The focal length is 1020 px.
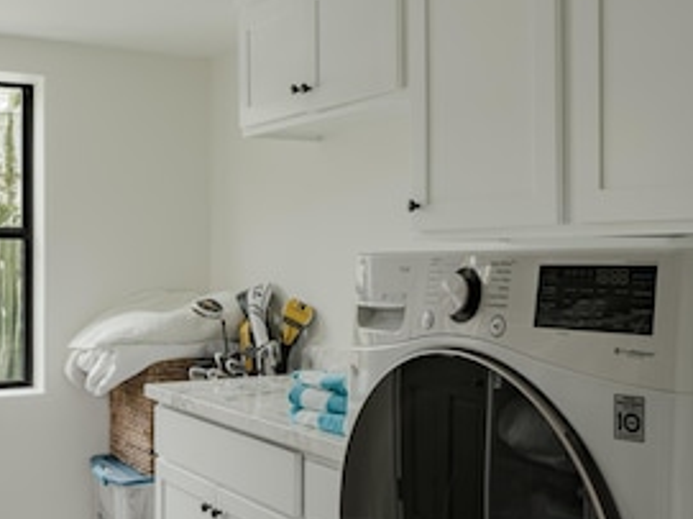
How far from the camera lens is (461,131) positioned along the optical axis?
245 cm

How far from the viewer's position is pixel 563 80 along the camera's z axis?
7.10 feet

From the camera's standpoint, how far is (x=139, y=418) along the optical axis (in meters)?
3.82

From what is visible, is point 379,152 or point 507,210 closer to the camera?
point 507,210

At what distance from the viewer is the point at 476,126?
94.5 inches

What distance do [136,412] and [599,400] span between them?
9.25ft

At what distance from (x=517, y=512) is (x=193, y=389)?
191cm

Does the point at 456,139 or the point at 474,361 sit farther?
the point at 456,139

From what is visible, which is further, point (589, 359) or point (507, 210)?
point (507, 210)

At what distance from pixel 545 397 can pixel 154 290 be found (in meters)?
3.14

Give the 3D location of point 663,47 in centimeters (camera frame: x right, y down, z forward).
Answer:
(58, -39, 194)

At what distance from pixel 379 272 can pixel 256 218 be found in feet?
7.94

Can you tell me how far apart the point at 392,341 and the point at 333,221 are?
1930 mm

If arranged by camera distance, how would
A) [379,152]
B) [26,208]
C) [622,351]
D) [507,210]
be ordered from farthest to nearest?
[26,208], [379,152], [507,210], [622,351]

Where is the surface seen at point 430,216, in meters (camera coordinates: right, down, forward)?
(0.21, -0.10, 2.55)

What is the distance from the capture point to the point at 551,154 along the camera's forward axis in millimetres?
2188

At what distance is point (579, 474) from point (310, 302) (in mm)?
2476

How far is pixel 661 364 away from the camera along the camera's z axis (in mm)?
1222

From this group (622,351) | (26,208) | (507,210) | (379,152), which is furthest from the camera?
(26,208)

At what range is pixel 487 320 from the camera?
1.47 metres

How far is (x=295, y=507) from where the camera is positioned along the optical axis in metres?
2.46

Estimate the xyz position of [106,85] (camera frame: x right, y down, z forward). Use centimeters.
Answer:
(-100, -71, 421)

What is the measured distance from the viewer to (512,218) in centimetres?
229
